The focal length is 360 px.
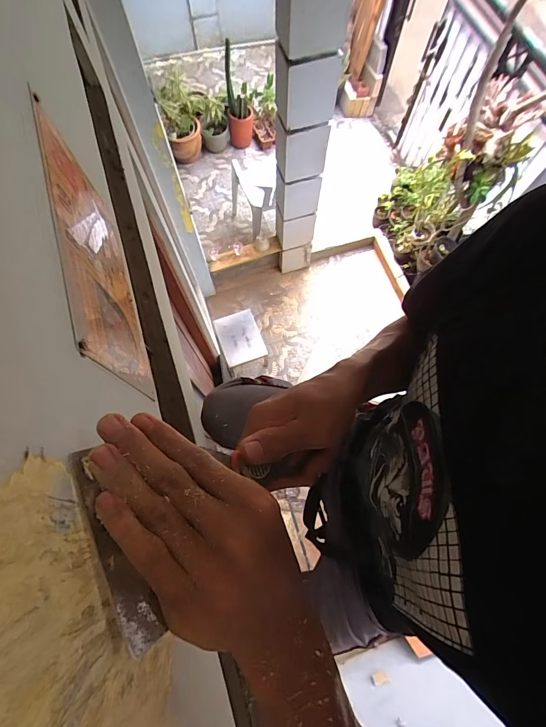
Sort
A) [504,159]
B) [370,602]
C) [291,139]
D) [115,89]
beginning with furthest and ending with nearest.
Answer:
1. [504,159]
2. [291,139]
3. [115,89]
4. [370,602]

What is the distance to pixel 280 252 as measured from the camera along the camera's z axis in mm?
2726

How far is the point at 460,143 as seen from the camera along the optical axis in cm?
210.0

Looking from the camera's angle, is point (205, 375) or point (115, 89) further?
point (205, 375)

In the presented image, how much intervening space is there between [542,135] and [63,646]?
2.869 m

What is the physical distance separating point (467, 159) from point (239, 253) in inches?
61.67

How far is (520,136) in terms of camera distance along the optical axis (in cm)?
201.1

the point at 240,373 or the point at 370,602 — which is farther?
the point at 240,373

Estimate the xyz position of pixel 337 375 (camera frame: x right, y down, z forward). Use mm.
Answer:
(54, 10, 297)

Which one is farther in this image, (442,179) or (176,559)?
(442,179)

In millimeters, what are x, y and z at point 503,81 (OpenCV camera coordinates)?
(1330, -1630, 2049)

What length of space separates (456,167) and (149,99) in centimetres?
177.8

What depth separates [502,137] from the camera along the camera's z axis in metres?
2.003

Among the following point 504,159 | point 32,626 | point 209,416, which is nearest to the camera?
point 32,626

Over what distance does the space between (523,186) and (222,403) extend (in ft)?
8.580

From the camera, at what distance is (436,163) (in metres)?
2.392

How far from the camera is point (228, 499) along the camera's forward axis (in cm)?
18.9

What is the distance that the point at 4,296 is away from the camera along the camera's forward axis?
1.736 feet

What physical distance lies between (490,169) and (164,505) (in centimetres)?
262.9

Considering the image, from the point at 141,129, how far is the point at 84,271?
154.8cm

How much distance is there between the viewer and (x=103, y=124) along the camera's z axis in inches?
26.90

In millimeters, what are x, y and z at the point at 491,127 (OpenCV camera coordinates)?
(1251, -1354, 2035)

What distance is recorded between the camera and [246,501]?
19.0cm
